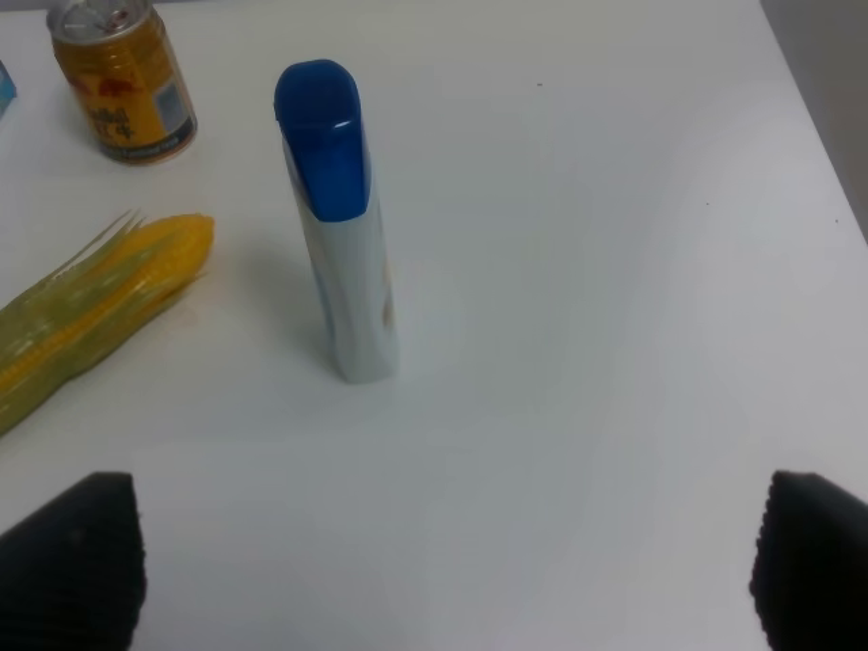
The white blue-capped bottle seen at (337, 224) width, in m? Approx. 0.031 metres.
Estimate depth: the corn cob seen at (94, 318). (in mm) Approx. 421 millimetres.
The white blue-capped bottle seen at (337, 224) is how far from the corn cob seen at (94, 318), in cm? Approx. 16.8 centimetres.
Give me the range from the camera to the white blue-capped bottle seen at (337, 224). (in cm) Approx. 32.7 centimetres.
